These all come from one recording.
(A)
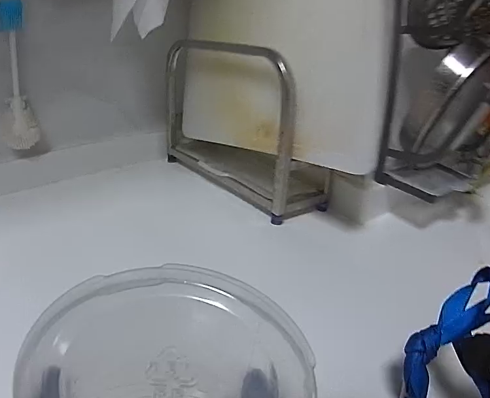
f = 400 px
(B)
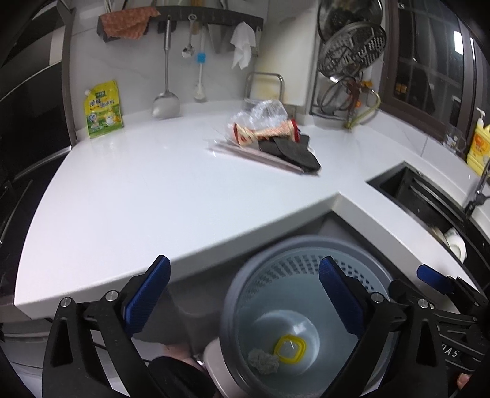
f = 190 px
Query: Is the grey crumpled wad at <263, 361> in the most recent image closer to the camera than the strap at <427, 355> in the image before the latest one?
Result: no
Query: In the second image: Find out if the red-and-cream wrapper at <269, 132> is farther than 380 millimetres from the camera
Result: no
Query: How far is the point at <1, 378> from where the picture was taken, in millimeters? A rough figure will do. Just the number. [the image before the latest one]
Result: 188
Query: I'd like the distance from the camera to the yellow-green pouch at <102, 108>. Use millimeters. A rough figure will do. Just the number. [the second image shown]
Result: 413
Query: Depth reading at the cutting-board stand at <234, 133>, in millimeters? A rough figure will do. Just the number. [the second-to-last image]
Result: 438
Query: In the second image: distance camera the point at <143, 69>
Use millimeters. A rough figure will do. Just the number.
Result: 430
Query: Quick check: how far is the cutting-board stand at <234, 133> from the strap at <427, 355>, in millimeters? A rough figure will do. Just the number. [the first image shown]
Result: 314
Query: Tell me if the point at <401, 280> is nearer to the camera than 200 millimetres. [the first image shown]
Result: no
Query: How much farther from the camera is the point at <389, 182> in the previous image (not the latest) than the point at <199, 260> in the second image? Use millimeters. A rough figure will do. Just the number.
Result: 251
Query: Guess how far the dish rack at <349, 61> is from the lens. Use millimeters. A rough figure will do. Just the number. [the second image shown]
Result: 434
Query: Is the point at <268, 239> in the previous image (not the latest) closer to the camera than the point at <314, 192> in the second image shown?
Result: no
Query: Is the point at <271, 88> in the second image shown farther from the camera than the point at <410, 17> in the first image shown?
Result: yes
